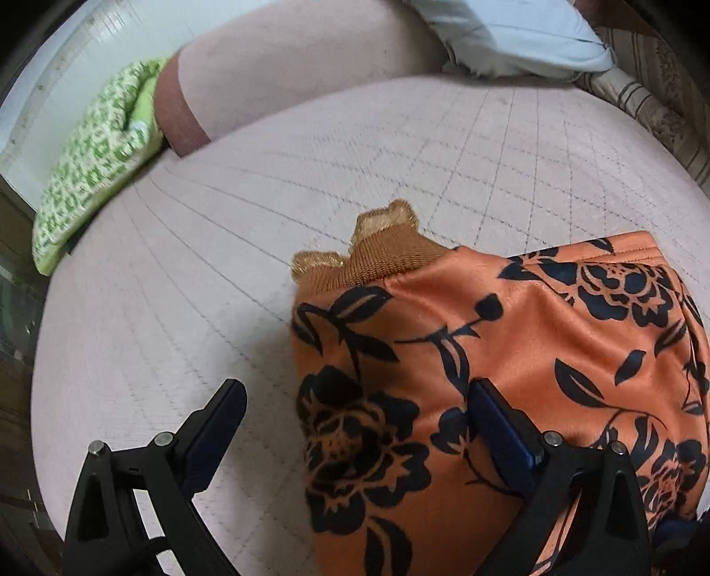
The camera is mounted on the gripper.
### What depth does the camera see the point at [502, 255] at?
about 15.2 cm

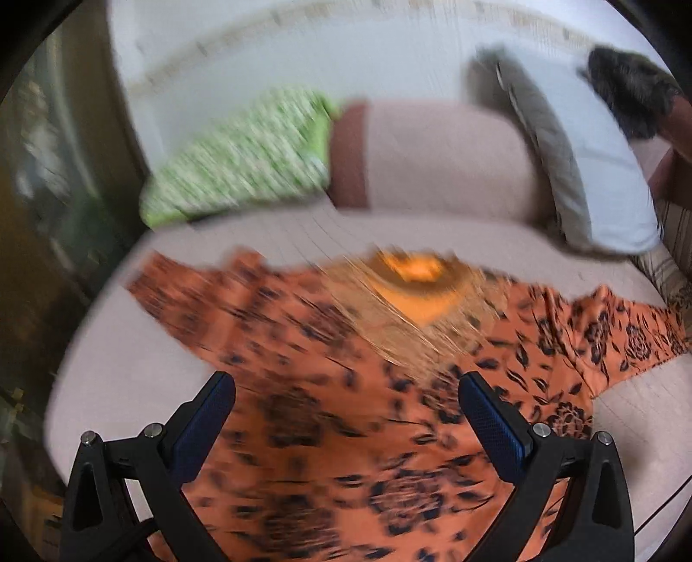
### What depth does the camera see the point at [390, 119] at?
about 47.7 cm

